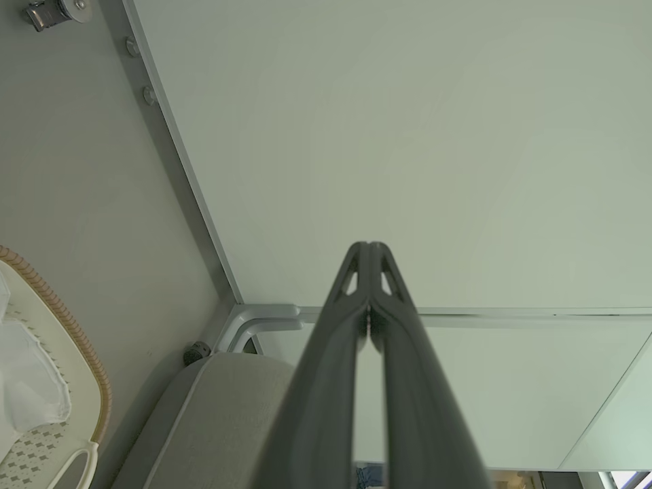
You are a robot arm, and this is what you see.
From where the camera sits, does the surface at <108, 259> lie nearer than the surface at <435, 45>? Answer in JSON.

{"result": false}

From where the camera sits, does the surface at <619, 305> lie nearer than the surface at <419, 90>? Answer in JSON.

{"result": false}

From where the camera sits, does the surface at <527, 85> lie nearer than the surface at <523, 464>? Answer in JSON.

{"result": true}

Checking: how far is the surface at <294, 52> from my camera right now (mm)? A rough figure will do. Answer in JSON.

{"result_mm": 553}

